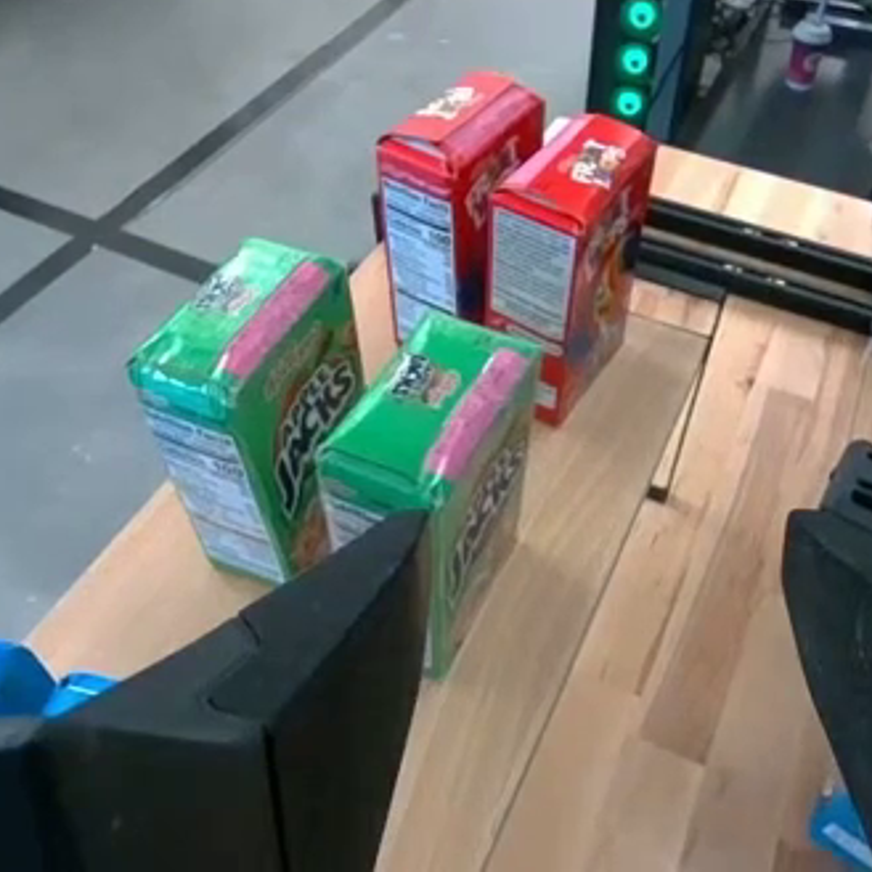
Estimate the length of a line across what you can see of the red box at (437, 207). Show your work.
Physical size ≈ 13.2 cm
Edges: (395, 335), (483, 71)
Size in the image = √((483 - 395)² + (335 - 71)²) = 278 px
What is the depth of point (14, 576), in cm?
143.3
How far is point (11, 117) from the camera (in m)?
2.362
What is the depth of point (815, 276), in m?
0.717
